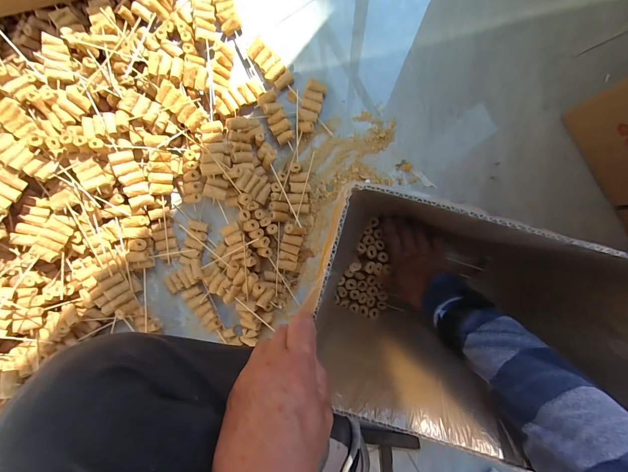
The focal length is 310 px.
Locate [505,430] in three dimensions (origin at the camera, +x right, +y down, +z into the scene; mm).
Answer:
(175, 177, 278)

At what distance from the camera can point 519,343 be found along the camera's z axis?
0.985 feet

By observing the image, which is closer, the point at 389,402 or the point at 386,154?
the point at 389,402

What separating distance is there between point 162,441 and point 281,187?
0.41 m

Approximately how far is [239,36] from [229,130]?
0.645ft

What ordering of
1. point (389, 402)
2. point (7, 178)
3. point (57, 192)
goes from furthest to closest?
point (57, 192) > point (7, 178) > point (389, 402)

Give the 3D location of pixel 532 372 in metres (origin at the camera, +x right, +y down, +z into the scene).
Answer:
(0.197, 0.123, 0.275)

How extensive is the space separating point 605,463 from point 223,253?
1.732ft

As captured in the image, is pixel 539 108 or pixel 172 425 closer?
pixel 172 425

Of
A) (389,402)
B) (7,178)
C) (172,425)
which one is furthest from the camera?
(7,178)

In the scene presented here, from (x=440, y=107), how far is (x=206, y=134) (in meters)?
0.42

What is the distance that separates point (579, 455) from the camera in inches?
8.57

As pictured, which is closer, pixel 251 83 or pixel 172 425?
pixel 172 425

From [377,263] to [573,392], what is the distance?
283 mm

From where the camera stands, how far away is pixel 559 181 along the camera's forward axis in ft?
1.83

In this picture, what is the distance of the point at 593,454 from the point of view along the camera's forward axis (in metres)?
0.21

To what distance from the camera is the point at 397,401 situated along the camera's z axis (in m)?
0.28

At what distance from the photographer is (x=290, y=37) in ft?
1.87

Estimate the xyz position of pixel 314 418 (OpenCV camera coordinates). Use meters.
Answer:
(0.001, 0.123, 0.207)

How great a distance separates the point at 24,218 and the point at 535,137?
0.90 meters

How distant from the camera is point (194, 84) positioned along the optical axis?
544 millimetres

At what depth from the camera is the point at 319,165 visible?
57.9cm

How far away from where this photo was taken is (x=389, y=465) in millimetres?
545
